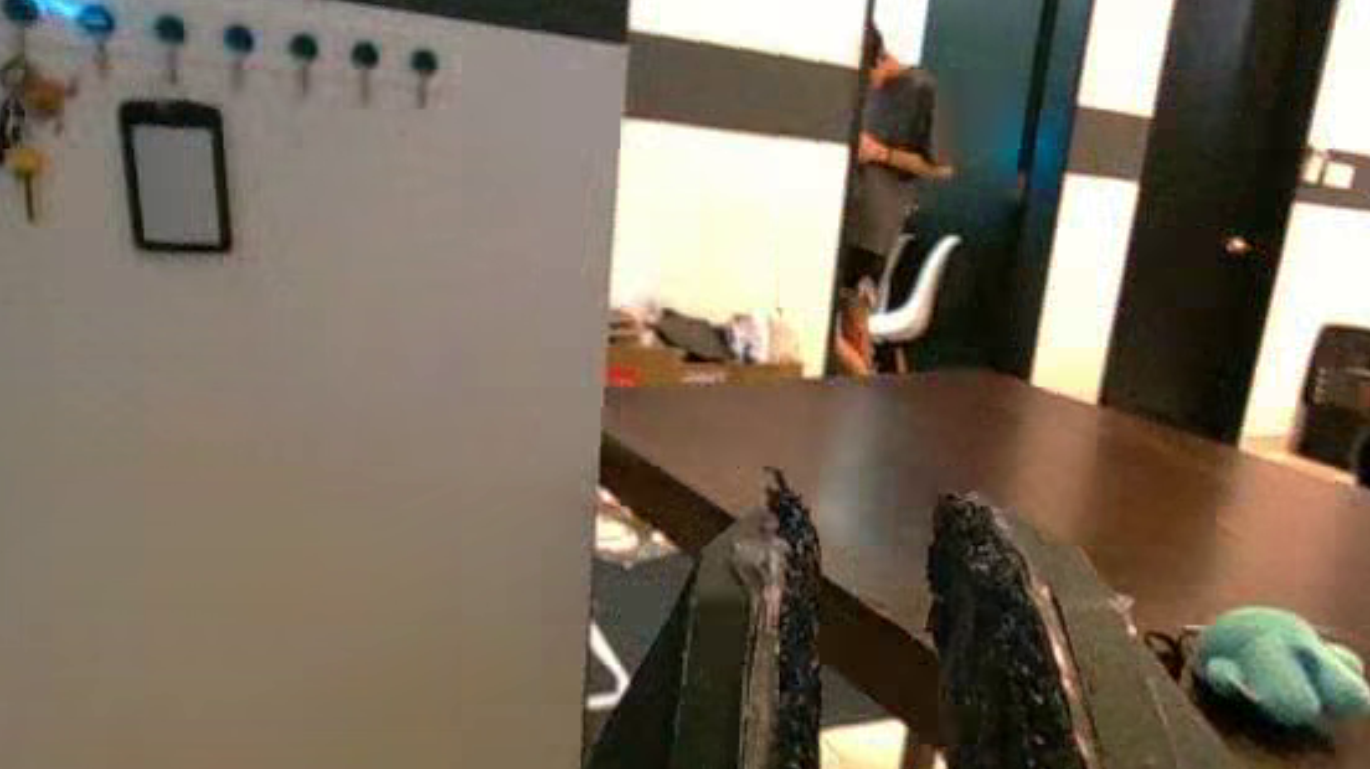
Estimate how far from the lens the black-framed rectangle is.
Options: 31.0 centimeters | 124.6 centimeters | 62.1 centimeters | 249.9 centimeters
62.1 centimeters
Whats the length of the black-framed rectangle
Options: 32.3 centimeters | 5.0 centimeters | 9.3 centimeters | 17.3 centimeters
9.3 centimeters
